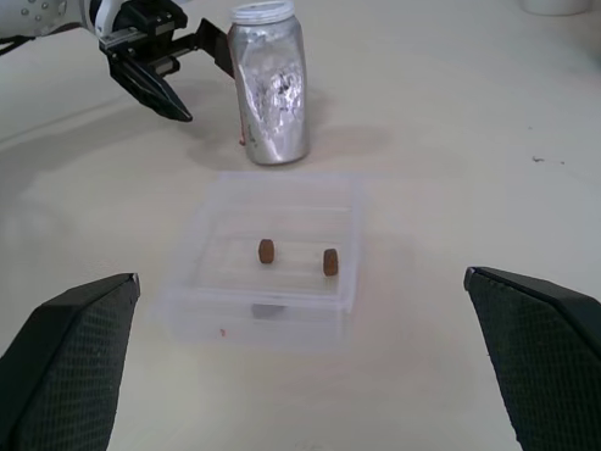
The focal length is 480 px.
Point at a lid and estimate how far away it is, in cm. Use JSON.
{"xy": [263, 12], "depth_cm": 30.6}
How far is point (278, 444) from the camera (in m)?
0.195
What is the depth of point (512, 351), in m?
0.085
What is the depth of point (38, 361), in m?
0.065
